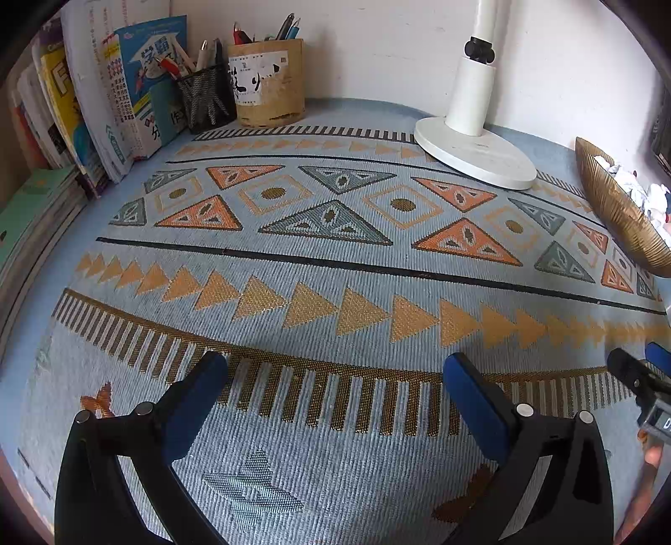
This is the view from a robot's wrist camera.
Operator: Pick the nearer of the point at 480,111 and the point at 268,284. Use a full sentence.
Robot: Weighing the point at 480,111 against the point at 268,284 for camera distance, the nearer is the point at 268,284.
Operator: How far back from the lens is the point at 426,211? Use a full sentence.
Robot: The point at 426,211 has a depth from the camera of 18.1 cm.
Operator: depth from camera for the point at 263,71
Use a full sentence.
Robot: In this image, the depth of the point at 263,71 is roughly 22.2 cm.
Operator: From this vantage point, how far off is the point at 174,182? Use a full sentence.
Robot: Measured from the camera, the point at 174,182 is 21.7 cm away.
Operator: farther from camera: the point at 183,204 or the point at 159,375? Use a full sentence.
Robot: Given the point at 183,204 and the point at 159,375, the farther one from the lens is the point at 183,204.
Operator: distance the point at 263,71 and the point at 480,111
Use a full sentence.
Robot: The distance from the point at 263,71 to the point at 480,111 is 26.4 cm.
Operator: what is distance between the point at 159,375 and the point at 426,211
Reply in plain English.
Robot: Straight-line distance, the point at 159,375 to the point at 426,211: 20.6 cm.
